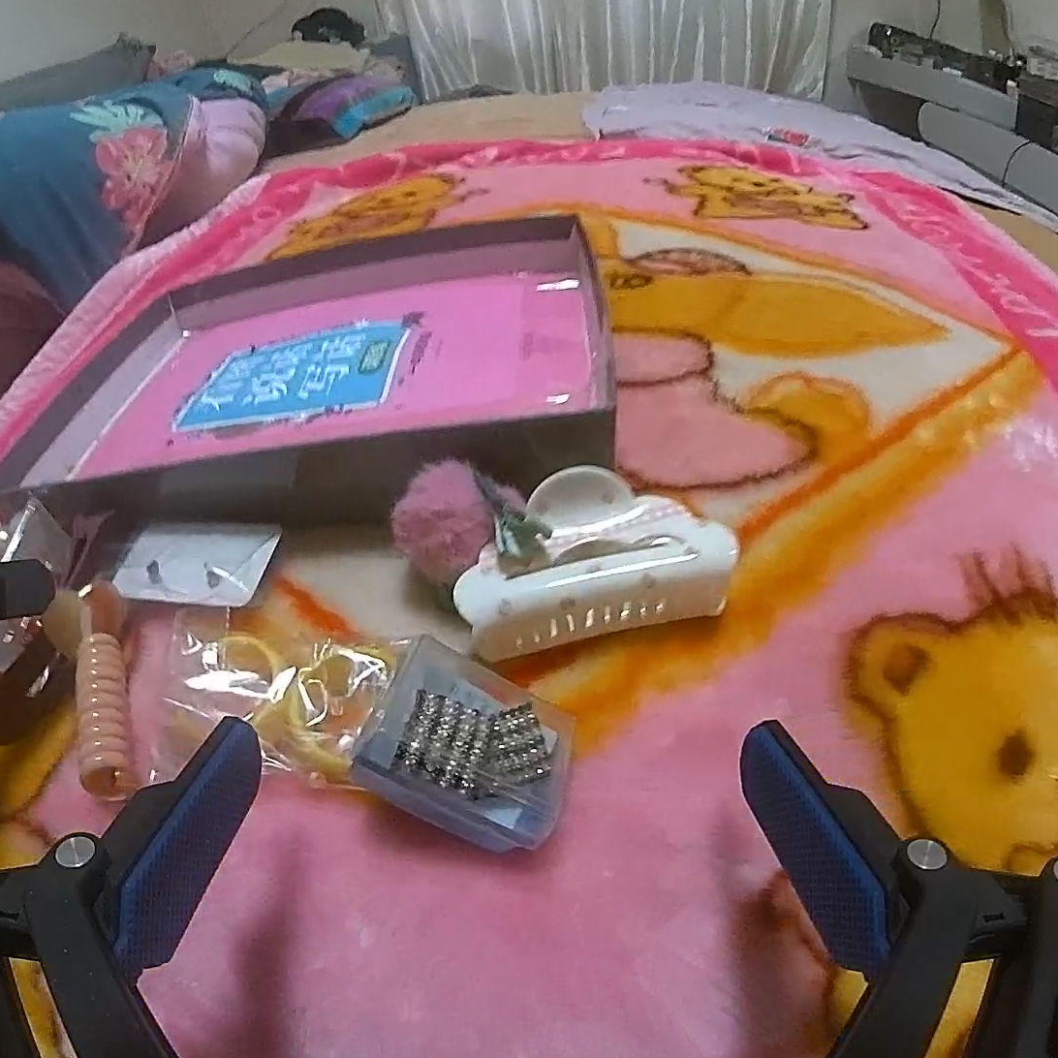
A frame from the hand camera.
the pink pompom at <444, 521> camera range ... 16.4 cm
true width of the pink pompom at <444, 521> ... 2.8 cm
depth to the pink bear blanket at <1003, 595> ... 14.6 cm
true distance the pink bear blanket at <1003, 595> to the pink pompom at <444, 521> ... 18.6 cm
